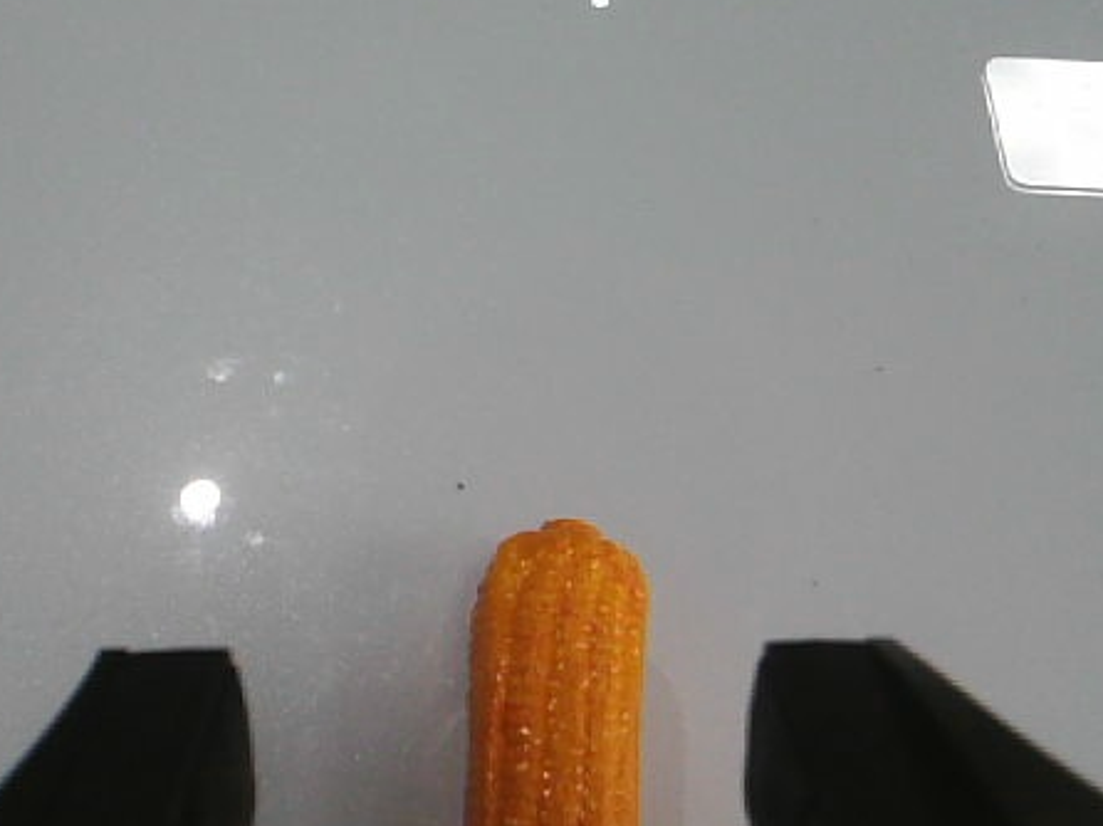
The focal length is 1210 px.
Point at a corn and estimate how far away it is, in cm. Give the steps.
Position in the image: (560, 772)
Edge pixels: (468, 772), (641, 777)
Apparent span = √((641 - 468)² + (777 - 772)²) = 173 px
Physical span ≈ 4.1 cm
Distance from the camera = focal length · physical span / apparent span = 1210 · 4.1 / 173 = 28.7 cm
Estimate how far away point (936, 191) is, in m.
0.445
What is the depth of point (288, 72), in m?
0.482
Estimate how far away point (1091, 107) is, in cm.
47.0
